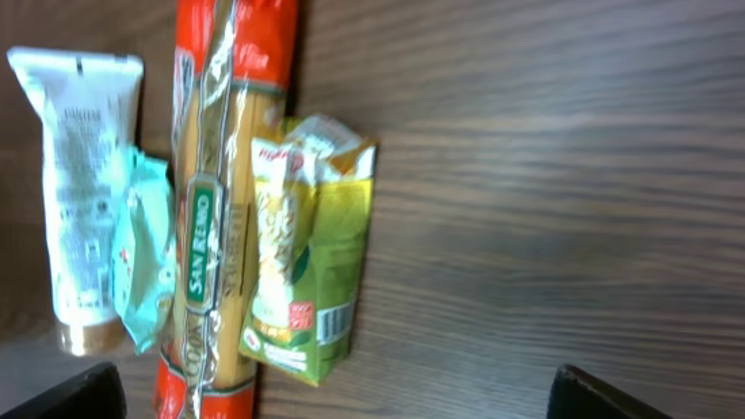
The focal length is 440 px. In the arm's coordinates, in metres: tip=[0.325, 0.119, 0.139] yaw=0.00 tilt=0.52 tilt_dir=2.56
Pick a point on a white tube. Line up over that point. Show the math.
White tube: at (81, 86)
Going straight down, the gripper lands at: (460, 256)
Error right in the picture: about -0.238 m
Error up in the picture: about 0.096 m
Picture right, in the arm's axes = (cos(yaw), sin(yaw)) = (cos(0.00), sin(0.00)) = (1.000, 0.000)
Picture up, in the arm's axes = (-sin(yaw), cos(yaw)) = (0.000, 1.000)
Move = error right * picture right + error up * picture up = -0.238 * (1.000, 0.000) + 0.096 * (0.000, 1.000) = (-0.238, 0.096) m
New position = tip + move = (0.325, 0.119) + (-0.238, 0.096) = (0.087, 0.215) m
Distance to move = sqrt((-0.238)^2 + 0.096^2) = 0.257 m
Already lined up (within 0.02 m)? 0.257 >= 0.02, so no
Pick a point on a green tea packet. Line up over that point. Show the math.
Green tea packet: at (144, 236)
Going straight down, the gripper lands at: (460, 256)
Error right in the picture: about -0.185 m
Error up in the picture: about 0.002 m
Picture right, in the arm's axes = (cos(yaw), sin(yaw)) = (cos(0.00), sin(0.00)) = (1.000, 0.000)
Picture up, in the arm's axes = (-sin(yaw), cos(yaw)) = (0.000, 1.000)
Move = error right * picture right + error up * picture up = -0.185 * (1.000, 0.000) + 0.002 * (0.000, 1.000) = (-0.185, 0.002) m
New position = tip + move = (0.325, 0.119) + (-0.185, 0.002) = (0.140, 0.121) m
Distance to move = sqrt((-0.185)^2 + 0.002^2) = 0.185 m
Already lined up (within 0.02 m)? 0.185 >= 0.02, so no
